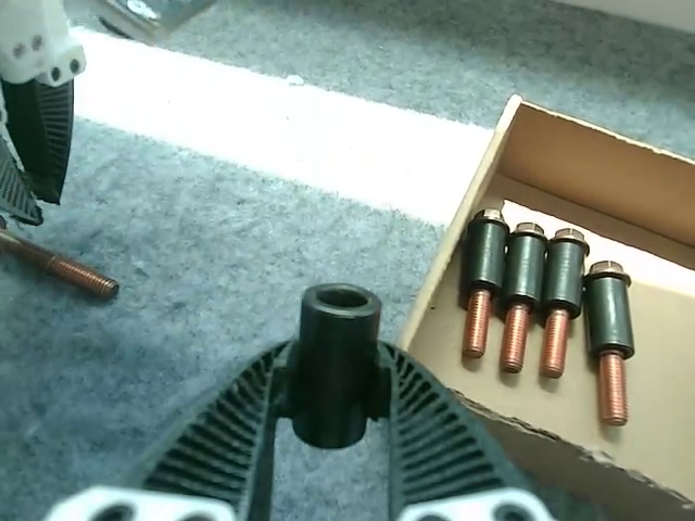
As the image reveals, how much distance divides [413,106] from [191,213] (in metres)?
0.15

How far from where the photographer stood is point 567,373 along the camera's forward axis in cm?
21.7

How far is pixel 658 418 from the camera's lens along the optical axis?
0.688 ft

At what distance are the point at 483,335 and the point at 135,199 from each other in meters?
0.18

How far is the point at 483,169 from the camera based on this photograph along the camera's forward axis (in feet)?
0.69

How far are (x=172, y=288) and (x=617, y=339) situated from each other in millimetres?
197

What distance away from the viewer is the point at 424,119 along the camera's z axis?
30.4 centimetres

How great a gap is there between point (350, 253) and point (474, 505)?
0.18m

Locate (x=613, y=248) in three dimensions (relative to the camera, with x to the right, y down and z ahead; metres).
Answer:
(0.133, -0.007, 0.258)

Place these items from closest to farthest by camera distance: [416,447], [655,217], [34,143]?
[416,447] → [34,143] → [655,217]

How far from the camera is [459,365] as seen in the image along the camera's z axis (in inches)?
8.45

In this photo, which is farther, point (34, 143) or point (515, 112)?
point (515, 112)

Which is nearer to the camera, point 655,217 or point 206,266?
point 206,266

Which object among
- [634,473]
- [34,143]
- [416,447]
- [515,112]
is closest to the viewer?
[416,447]

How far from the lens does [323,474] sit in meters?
0.19

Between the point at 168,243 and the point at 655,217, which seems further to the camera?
the point at 655,217

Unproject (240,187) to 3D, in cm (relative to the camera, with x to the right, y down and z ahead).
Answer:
(-6.4, -3.9, 26.1)

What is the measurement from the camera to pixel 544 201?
0.27 m

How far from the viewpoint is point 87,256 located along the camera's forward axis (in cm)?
23.0

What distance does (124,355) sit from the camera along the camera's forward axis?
0.21m

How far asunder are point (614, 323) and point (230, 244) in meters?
0.18

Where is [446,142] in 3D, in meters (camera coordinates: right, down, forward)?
(0.052, -0.071, 0.294)

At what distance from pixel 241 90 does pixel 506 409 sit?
23.6cm
